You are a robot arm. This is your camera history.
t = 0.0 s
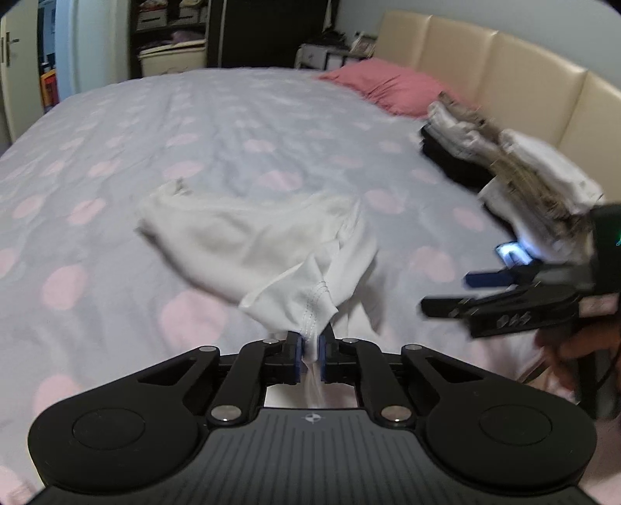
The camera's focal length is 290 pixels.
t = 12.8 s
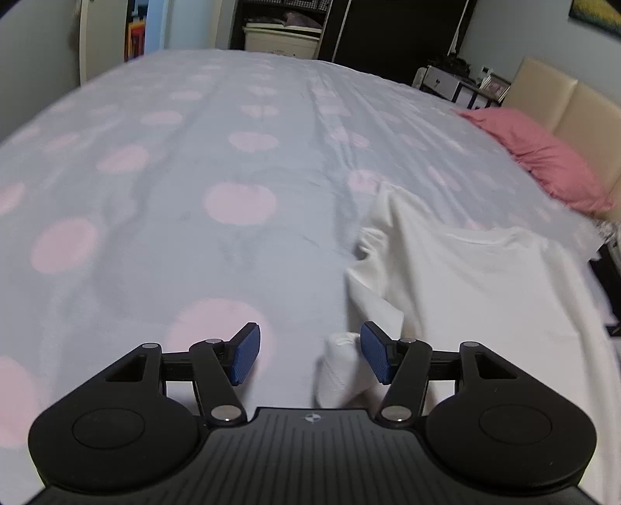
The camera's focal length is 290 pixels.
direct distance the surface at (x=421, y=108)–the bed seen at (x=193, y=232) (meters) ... 0.958
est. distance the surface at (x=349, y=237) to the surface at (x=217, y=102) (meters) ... 0.420
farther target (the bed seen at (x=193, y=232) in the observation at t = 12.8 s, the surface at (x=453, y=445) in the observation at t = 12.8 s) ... bed seen at (x=193, y=232) in the observation at t = 12.8 s
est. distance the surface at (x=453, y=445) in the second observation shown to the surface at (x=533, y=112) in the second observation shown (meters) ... 1.831
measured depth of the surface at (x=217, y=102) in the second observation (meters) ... 0.496
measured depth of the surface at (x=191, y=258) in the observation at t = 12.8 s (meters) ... 0.231
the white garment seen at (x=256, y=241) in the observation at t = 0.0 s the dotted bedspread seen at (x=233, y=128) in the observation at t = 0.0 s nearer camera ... white garment
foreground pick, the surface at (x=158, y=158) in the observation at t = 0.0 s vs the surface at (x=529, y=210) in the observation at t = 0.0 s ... surface at (x=529, y=210) in the observation at t = 0.0 s
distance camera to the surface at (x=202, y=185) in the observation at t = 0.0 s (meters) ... 0.440
